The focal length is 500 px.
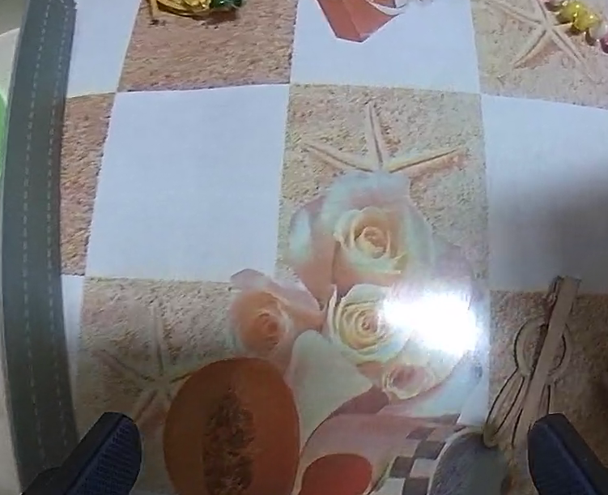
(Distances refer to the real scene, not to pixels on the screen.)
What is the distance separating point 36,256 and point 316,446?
3.96 inches

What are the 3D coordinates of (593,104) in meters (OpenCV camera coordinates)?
(0.102, -0.053, 0.152)

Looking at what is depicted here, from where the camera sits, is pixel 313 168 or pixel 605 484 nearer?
pixel 605 484

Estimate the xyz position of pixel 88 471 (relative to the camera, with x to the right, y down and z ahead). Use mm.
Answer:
(-42, 42, 82)

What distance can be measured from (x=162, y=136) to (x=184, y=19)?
0.051 meters

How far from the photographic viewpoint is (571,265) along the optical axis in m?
0.140

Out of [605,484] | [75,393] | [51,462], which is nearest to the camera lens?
[605,484]

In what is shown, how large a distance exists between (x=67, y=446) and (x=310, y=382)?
0.258ft

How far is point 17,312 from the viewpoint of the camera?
0.395ft

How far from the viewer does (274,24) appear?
0.168 meters

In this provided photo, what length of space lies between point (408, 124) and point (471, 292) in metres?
0.057

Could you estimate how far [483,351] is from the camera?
137 millimetres

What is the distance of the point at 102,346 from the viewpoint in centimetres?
14.7

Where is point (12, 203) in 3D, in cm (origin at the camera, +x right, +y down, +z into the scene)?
(-8.3, -1.3, 12.5)

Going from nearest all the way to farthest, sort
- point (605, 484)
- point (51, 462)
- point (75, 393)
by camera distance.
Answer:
point (605, 484), point (51, 462), point (75, 393)

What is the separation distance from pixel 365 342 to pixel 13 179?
0.372 ft

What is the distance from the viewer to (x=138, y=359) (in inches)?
5.72

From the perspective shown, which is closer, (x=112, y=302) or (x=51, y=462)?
(x=51, y=462)

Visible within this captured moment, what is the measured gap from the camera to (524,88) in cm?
15.5

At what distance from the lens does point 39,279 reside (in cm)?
13.6

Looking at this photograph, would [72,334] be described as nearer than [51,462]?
No

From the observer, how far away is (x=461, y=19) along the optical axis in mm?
163

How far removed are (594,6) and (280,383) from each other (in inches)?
7.40
